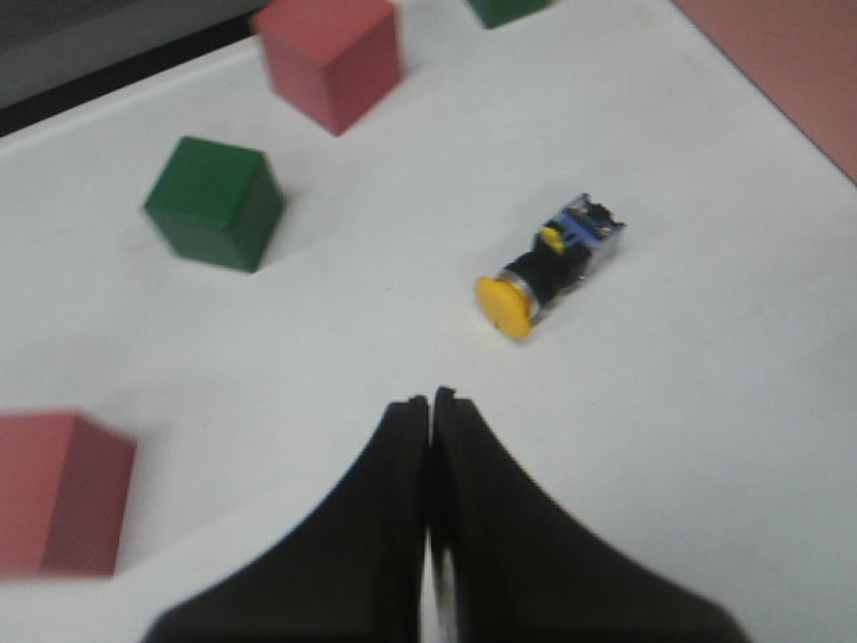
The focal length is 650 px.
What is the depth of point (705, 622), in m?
0.057
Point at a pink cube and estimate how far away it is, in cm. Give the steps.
Position in the image: (331, 50)
Edges: (268, 67), (399, 67)
Span in the image = 399 − 268 = 131 px
True span ≈ 7.8 cm
Distance from the camera = focal length × true span ÷ span in the image = 650 × 7.8 ÷ 131 = 38.7 cm
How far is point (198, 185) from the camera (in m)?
0.334
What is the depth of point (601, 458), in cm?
30.9
